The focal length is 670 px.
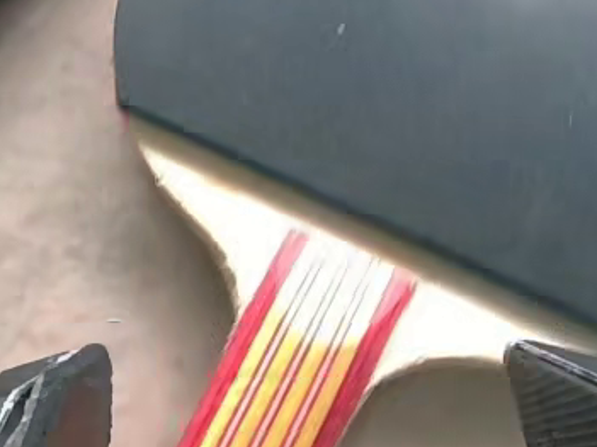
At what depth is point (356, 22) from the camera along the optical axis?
5.75 inches

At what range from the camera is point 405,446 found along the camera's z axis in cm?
12.1

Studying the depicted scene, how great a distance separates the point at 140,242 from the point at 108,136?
25 millimetres

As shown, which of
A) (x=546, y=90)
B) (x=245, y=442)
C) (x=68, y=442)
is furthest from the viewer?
(x=546, y=90)

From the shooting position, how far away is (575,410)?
0.081 meters

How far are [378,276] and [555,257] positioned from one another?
0.109 ft

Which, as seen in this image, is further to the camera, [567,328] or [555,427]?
[567,328]

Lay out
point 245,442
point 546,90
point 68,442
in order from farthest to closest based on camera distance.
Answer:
1. point 546,90
2. point 245,442
3. point 68,442

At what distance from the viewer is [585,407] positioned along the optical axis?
79 millimetres

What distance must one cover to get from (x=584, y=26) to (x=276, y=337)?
8.9cm

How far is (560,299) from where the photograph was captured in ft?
0.419

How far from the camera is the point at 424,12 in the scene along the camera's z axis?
0.147 metres

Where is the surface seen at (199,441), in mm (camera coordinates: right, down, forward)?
(-17, 37, 112)

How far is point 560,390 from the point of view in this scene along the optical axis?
8.5cm

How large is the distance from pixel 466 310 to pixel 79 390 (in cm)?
7.5

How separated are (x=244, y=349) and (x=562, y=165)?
71 millimetres

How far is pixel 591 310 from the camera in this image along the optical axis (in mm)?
127

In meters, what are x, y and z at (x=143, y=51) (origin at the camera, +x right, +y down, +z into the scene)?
(-0.033, -0.037, 0.146)

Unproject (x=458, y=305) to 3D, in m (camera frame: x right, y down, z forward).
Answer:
(0.029, 0.015, 0.127)

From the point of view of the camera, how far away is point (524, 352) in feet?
0.316

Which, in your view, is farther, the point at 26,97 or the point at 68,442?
the point at 26,97

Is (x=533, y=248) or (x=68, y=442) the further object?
(x=533, y=248)

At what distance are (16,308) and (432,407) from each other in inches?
3.25
